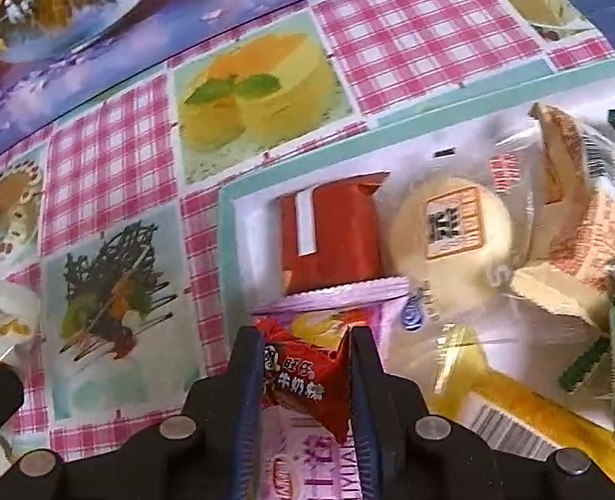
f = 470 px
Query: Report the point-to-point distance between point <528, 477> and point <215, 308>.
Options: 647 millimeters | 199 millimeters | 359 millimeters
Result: 199 millimeters
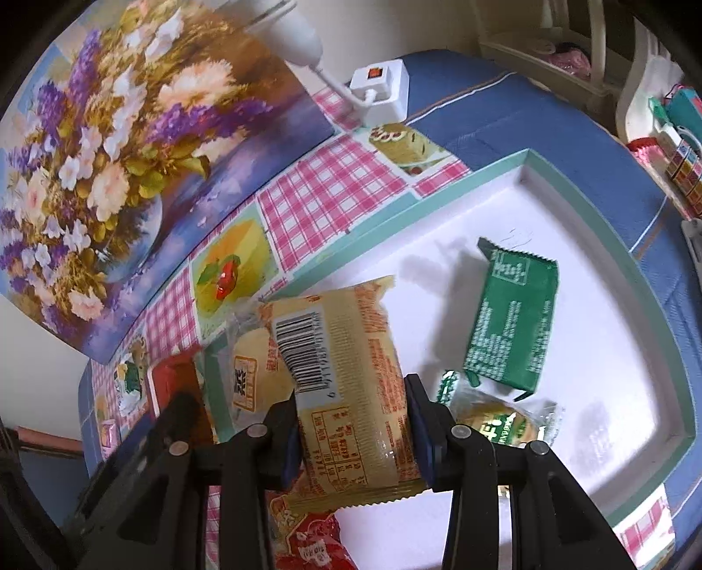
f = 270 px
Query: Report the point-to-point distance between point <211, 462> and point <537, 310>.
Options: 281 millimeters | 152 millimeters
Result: 152 millimeters
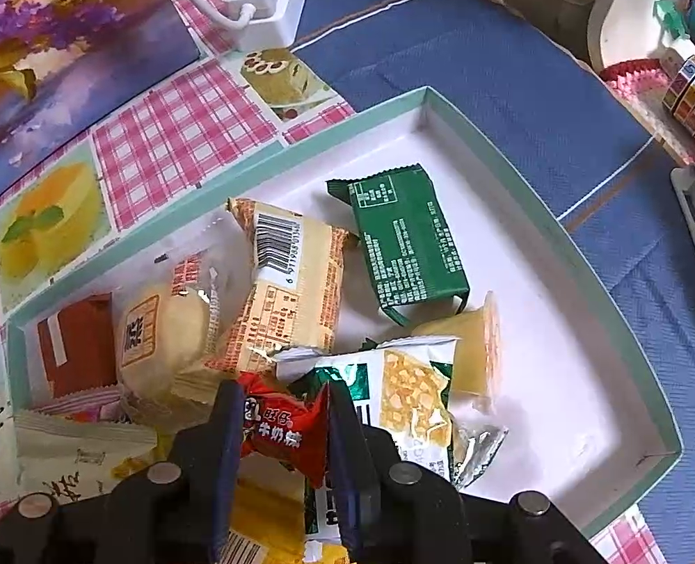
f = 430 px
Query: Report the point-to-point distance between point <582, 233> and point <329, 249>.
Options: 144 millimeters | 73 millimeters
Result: 144 millimeters
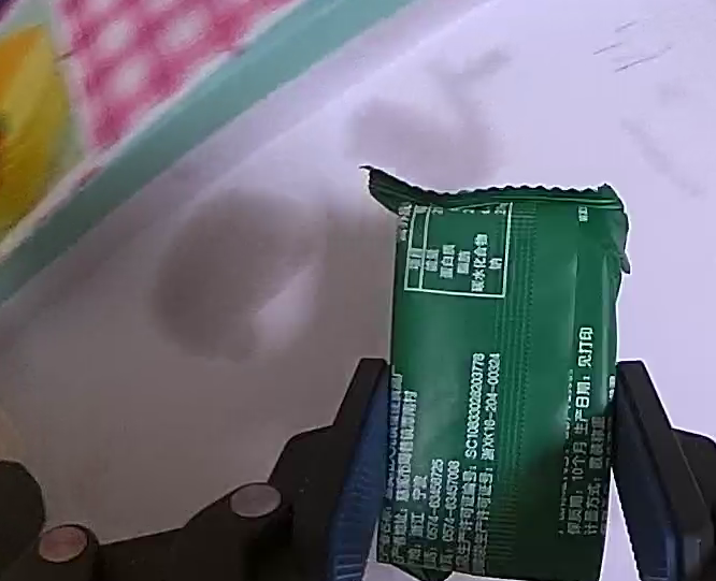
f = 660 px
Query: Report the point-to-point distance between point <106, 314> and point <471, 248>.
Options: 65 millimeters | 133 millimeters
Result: 133 millimeters
